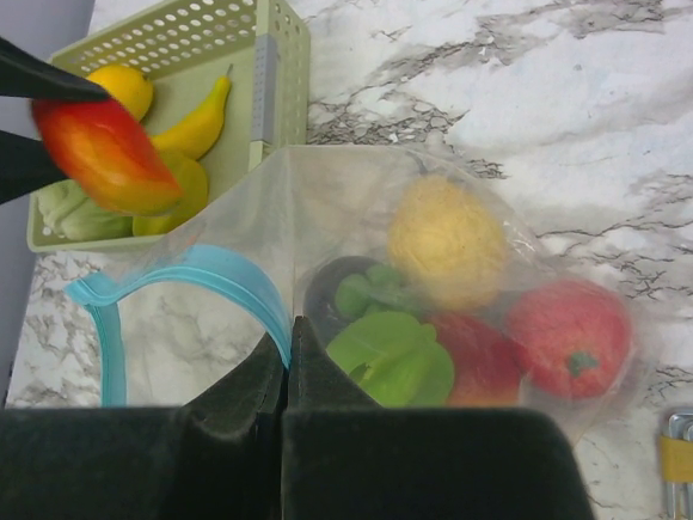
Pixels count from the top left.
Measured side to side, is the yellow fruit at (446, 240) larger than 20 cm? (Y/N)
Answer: N
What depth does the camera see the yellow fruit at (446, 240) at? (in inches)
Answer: 12.1 in
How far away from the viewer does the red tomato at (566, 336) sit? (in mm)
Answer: 254 mm
